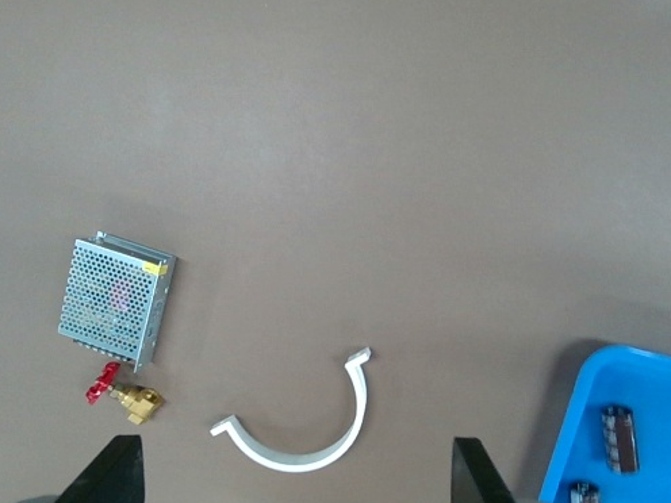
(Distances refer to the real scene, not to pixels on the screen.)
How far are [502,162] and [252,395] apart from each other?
366 millimetres

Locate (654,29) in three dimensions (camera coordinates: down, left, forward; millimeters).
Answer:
(-207, -296, 492)

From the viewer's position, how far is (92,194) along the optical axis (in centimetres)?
58.7

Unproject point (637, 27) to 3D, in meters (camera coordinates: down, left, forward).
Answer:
(-0.209, -0.282, 0.494)

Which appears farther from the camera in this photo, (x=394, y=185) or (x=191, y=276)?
(x=191, y=276)

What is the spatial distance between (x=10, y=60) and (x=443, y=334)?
1.851ft

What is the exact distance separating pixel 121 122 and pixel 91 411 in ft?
1.120

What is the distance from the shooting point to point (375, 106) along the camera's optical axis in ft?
1.753

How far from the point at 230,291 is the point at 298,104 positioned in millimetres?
212

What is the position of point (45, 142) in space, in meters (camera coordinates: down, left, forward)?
(-0.123, 0.327, 0.588)

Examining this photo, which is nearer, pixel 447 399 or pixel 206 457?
pixel 447 399

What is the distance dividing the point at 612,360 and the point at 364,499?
30.2 centimetres

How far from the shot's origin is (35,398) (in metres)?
0.625

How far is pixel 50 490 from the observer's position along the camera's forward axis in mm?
636

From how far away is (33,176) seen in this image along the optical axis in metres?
0.595

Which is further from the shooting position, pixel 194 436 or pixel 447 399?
pixel 194 436

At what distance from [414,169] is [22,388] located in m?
0.534

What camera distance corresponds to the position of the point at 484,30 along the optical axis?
51.3 cm

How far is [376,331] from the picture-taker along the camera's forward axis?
55.9 centimetres

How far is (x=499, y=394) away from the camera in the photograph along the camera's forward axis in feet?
1.794

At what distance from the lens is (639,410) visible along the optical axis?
1.731 feet
